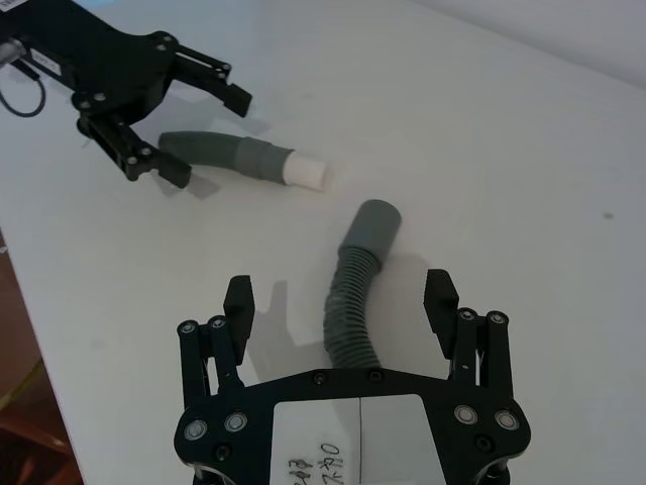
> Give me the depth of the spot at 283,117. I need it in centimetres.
Maybe 32.0 cm.
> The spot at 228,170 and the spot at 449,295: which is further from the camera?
The spot at 228,170 is the more distant one.
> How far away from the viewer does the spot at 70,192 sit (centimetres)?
The spot at 70,192 sits about 29.0 cm away.
